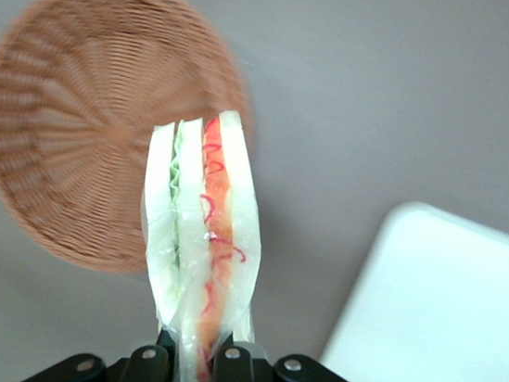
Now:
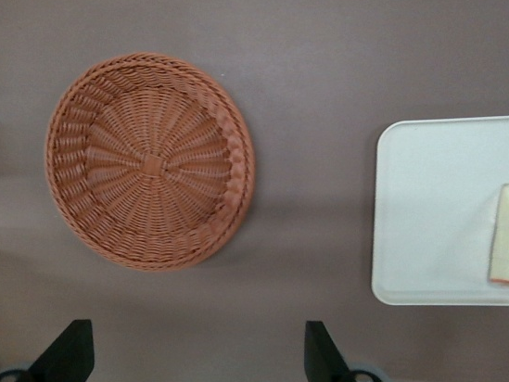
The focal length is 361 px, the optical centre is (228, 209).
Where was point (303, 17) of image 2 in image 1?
[369, 37]
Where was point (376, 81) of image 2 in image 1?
[419, 148]
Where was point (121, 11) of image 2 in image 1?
out of view
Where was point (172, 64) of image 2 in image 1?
[192, 20]
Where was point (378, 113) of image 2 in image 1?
[406, 186]
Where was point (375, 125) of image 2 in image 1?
[397, 198]
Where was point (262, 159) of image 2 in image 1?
hidden
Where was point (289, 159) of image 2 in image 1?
[283, 194]
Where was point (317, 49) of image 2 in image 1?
[368, 82]
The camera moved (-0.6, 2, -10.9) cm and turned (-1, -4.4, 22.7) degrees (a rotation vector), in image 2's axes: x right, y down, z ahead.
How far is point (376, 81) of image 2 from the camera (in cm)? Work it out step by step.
In image 1: (419, 148)
Lens distortion: small
Without the rotation = (419, 148) rotated by (1, 4.4, -22.7) degrees = (414, 61)
Shift in x = 414 - 376 = 38 px
Pixels from centre = 414 - 228 = 186 px
Depth = (focal length * move right - pixels from centre * move ahead) / shift = (361 * (-0.6) - 186 * (-10.9)) / 38 = (-216.6 - (-2027.4)) / 38 = 1810.8 / 38 = 47.7 cm
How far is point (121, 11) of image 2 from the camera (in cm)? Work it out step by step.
In image 1: out of view, so can't triangulate
Depth: about 49.3 cm
